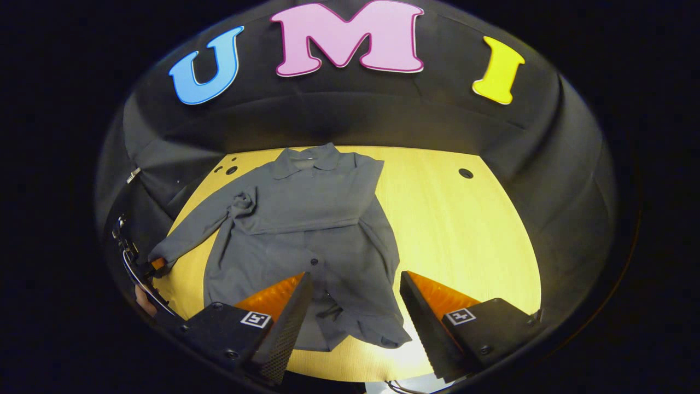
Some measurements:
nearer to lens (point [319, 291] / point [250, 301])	Point [250, 301].
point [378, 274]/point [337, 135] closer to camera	Point [378, 274].
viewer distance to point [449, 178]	18.5 in.
